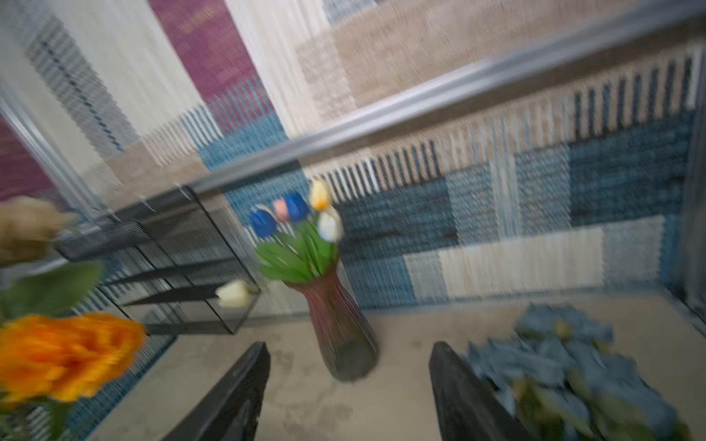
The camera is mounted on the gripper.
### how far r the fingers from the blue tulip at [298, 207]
About 310 millimeters.

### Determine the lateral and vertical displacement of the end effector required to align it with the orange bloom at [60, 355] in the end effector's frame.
Left by 163 millimeters, down by 42 millimeters.

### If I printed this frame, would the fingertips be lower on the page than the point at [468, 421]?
No.

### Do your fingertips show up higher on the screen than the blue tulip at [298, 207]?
No.

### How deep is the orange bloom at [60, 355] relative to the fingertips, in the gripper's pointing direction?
About 33 millimeters.

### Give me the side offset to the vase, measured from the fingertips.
Left by 8 millimeters.

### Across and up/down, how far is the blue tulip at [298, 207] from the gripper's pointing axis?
Left by 75 millimeters, down by 73 millimeters.

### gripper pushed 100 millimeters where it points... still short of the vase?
Yes.

